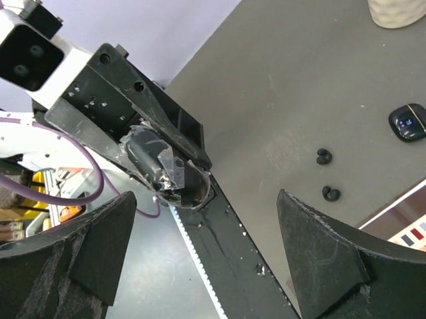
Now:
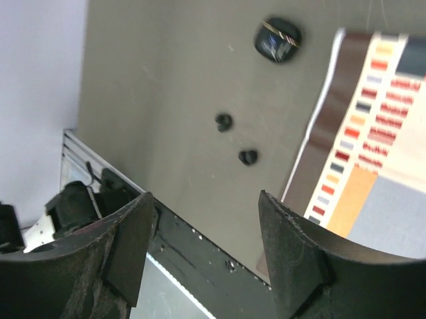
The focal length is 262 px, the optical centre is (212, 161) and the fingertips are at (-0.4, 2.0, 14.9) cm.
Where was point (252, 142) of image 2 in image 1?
[340, 184]
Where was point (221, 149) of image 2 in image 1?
[307, 175]
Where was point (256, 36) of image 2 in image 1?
[393, 111]
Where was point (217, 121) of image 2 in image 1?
[319, 154]
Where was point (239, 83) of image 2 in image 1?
[355, 136]
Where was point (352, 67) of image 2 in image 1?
out of view
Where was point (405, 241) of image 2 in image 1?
out of view
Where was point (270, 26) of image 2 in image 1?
[414, 113]
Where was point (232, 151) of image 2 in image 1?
[317, 182]
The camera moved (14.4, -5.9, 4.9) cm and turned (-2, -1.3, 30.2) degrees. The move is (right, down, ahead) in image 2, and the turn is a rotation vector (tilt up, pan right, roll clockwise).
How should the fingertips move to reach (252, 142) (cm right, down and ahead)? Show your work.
Match in image 1: (340, 184)
Lens distortion: small
With the camera's turn undone = (340, 184) rotated by (2, 1.3, -30.2) degrees = (339, 106)
Shift in x = 339 − 252 = 87 px
Pixels from centre = 339 − 212 = 127 px
Depth = (focal length × move right − pixels from centre × move ahead) ÷ shift = (262 × 14.4 − 127 × 4.9) ÷ 87 = (3772.8 − 622.3) ÷ 87 = 3150.5 ÷ 87 = 36.2 cm
Right of the camera = (x − centre x) × depth ÷ focal length = (252 − 212) × 36.2 ÷ 262 = 5.5 cm
Down from the camera = (y − centre y) × depth ÷ focal length = (142 − 161) × 36.2 ÷ 262 = -2.6 cm
From the fingertips = (right, down, depth) − fingertips = (5.5, -2.6, 36.2) − (-0.4, 2.0, 14.9) = (5.9, -4.6, 21.3) cm
Is that point where the fingertips would close? no
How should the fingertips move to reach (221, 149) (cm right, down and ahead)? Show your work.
Match in image 1: (307, 175)
Lens distortion: small
With the camera's turn undone = (307, 175) rotated by (2, 1.3, -30.2) degrees = (305, 115)
Shift in x = 305 − 221 = 84 px
Pixels from centre = 305 − 212 = 93 px
Depth = (focal length × move right − pixels from centre × move ahead) ÷ shift = (262 × 14.4 − 93 × 4.9) ÷ 84 = (3772.8 − 455.7) ÷ 84 = 3317.1 ÷ 84 = 39.5 cm
Right of the camera = (x − centre x) × depth ÷ focal length = (221 − 212) × 39.5 ÷ 262 = 1.4 cm
Down from the camera = (y − centre y) × depth ÷ focal length = (149 − 161) × 39.5 ÷ 262 = -1.8 cm
From the fingertips = (right, down, depth) − fingertips = (1.4, -1.8, 39.5) − (-0.4, 2.0, 14.9) = (1.8, -3.8, 24.6) cm
Is that point where the fingertips would close? no
